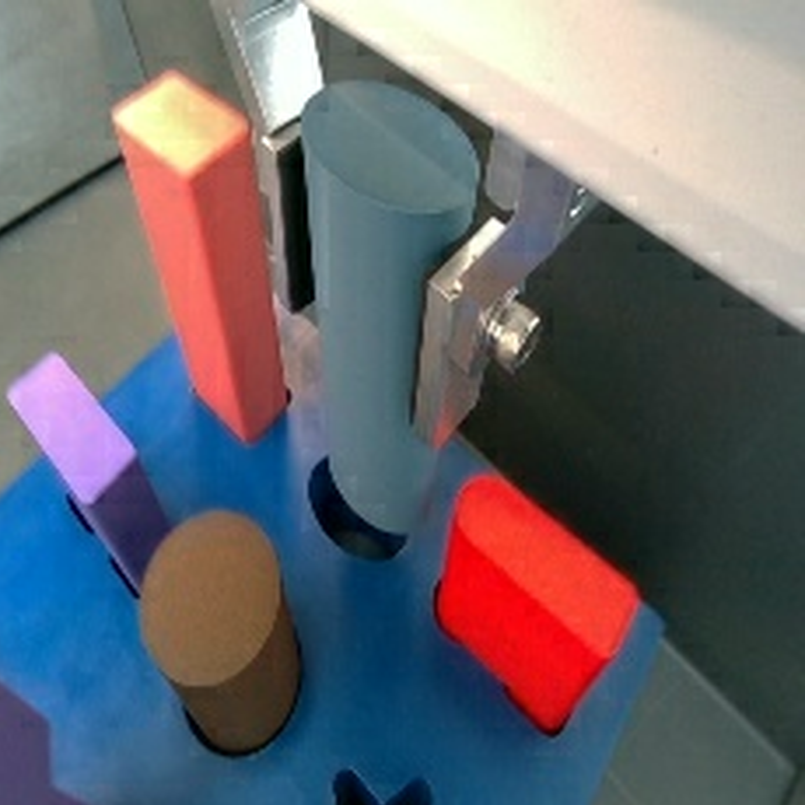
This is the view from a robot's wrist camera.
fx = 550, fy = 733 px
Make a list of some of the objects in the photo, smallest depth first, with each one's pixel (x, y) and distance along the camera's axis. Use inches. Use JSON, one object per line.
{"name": "brown cylinder", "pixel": [215, 617], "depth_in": 5.9}
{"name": "red block", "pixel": [519, 589], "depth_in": 6.0}
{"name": "orange rectangular block", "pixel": [190, 159], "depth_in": 6.3}
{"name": "purple block", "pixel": [96, 463], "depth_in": 6.8}

